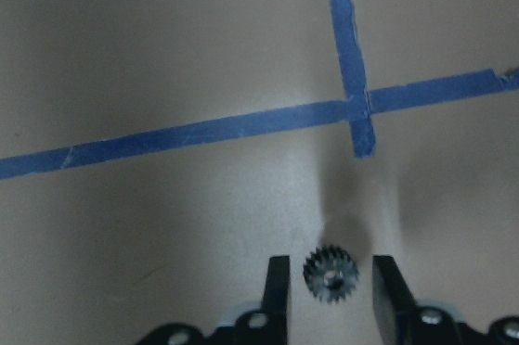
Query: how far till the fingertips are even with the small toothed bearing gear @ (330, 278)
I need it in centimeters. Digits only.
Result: 2.9
